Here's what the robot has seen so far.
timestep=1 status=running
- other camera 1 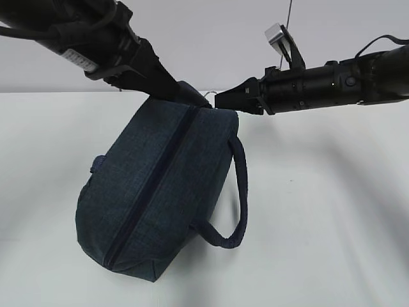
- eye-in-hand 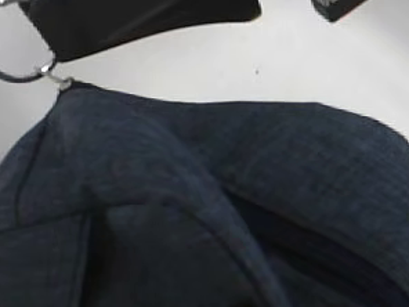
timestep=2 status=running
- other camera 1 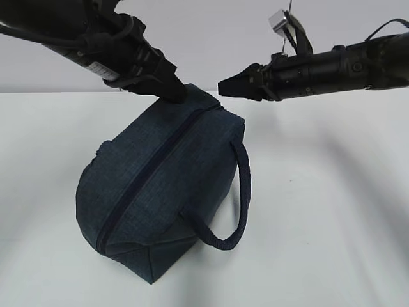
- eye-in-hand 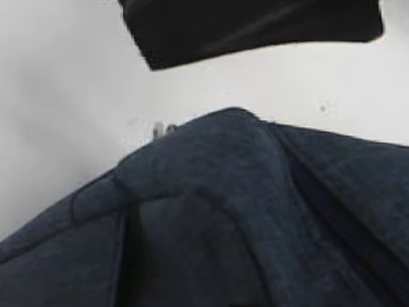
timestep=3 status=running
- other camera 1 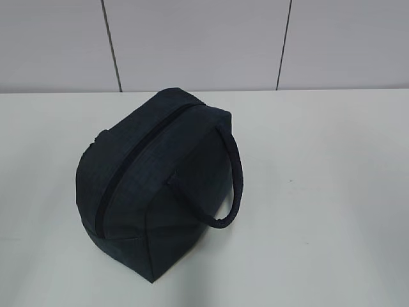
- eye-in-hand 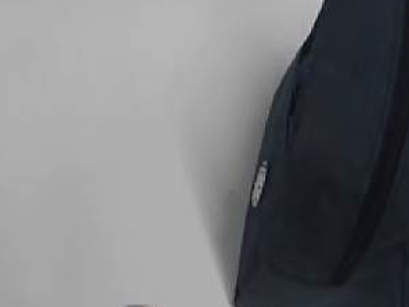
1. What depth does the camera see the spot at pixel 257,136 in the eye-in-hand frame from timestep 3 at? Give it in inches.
22.0 inches
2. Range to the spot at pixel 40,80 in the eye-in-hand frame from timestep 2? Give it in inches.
15.2 inches
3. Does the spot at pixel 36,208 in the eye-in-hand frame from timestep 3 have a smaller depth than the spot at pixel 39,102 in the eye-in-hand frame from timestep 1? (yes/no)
no
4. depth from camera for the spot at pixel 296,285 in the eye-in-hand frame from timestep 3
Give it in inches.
15.8 inches
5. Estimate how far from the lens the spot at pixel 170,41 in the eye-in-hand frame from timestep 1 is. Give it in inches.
17.4 inches
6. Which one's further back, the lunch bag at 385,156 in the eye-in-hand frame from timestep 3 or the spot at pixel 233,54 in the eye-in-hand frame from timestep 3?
the spot at pixel 233,54 in the eye-in-hand frame from timestep 3
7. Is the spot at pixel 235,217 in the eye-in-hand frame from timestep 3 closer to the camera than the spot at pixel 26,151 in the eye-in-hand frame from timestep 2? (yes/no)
no
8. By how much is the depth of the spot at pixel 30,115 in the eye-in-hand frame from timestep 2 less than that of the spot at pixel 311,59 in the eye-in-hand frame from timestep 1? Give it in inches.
3.0 inches
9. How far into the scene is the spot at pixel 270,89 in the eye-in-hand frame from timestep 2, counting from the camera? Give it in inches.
16.0 inches
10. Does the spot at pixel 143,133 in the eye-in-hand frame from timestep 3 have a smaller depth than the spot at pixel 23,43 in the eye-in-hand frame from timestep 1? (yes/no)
no
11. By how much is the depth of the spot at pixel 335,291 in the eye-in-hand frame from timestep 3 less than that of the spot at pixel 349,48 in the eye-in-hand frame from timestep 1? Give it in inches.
2.5 inches
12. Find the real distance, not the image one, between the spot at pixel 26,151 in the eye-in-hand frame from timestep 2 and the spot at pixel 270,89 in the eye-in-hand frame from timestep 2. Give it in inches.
5.6 inches
